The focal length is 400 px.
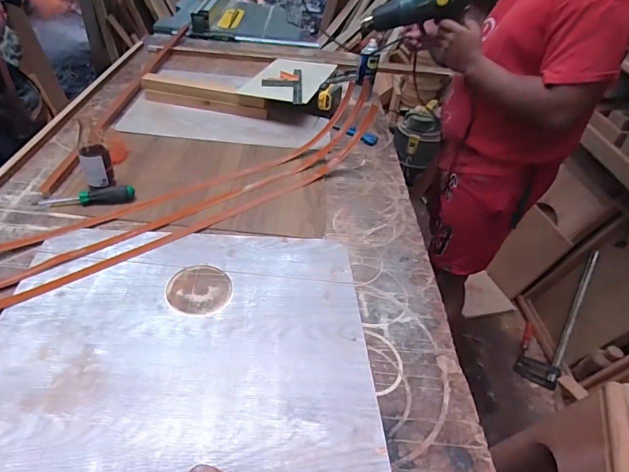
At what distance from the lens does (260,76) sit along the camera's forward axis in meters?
1.235

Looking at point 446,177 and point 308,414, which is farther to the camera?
point 446,177

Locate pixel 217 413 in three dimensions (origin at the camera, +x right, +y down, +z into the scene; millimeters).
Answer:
(-137, 249, 553)

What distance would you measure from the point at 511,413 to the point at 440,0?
141.9cm

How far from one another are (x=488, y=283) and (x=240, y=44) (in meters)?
1.556

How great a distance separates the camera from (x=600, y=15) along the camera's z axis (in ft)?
2.631

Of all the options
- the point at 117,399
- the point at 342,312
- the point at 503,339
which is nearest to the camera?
the point at 117,399

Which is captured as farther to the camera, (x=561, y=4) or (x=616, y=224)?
(x=616, y=224)

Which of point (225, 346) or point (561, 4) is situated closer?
point (225, 346)

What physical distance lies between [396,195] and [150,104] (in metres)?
0.774

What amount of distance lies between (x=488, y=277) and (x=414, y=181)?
712 mm

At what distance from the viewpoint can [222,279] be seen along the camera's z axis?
0.740 m

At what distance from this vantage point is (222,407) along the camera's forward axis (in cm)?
55.9

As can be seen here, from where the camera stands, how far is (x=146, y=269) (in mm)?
720

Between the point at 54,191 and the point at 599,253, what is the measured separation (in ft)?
6.084

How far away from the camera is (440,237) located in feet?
4.078

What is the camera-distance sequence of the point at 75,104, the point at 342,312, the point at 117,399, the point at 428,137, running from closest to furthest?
the point at 117,399
the point at 342,312
the point at 75,104
the point at 428,137

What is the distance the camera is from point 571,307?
1.721m

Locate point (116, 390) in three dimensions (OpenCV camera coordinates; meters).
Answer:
(-0.286, 0.222, 0.553)

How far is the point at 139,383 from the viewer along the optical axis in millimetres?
568

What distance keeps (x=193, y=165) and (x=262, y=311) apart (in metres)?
0.481

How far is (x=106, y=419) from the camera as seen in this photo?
20.55 inches

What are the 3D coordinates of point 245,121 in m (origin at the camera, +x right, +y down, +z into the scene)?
(-0.203, -0.335, 1.160)
